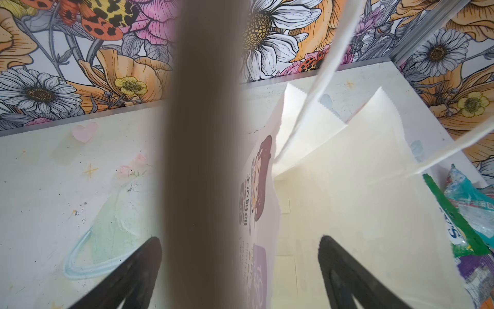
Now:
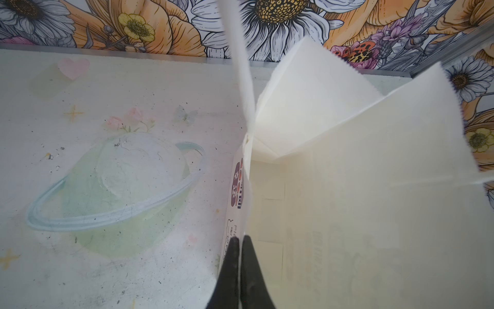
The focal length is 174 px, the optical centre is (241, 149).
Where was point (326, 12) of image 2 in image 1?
[289, 30]
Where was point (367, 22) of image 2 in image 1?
[329, 27]
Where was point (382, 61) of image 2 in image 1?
[357, 53]
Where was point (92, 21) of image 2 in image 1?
[94, 91]
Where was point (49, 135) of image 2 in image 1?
[73, 194]
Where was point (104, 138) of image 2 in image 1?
[117, 187]
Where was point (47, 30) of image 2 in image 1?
[60, 107]
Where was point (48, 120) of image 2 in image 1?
[70, 181]
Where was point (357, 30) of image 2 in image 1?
[323, 36]
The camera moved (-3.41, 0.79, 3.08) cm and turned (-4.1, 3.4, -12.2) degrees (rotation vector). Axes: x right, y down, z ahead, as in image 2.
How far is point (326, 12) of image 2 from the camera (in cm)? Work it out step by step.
In image 1: (289, 30)
Lens distortion: small, but non-square pixels can throw off triangulation
Depth ~ 36.2 cm
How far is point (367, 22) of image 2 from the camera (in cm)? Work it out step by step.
In image 1: (329, 27)
Lens distortion: small, but non-square pixels can throw off triangulation
Depth ~ 39.9 cm
